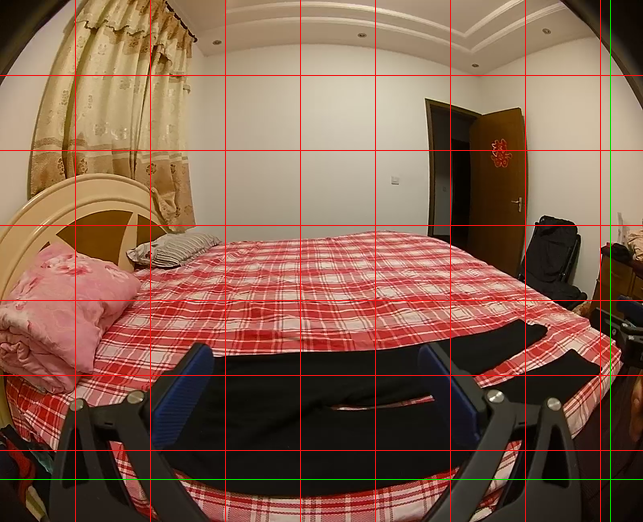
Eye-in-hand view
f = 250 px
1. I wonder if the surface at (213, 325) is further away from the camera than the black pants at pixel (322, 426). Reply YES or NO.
YES.
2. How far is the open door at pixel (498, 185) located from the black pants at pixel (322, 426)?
300.7 cm.
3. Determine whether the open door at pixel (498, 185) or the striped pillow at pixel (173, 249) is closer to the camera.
The striped pillow.
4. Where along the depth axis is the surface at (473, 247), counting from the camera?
274.0 cm.
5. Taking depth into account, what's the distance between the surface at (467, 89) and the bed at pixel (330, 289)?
324.4 cm.
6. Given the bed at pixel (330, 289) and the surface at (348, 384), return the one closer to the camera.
The surface at (348, 384).
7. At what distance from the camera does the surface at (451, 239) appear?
400.2 cm.
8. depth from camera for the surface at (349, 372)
43.6 cm.
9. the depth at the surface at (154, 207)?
128.1 cm.
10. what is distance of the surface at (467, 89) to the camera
197.2 cm.
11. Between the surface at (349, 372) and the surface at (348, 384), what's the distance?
3.9 cm.
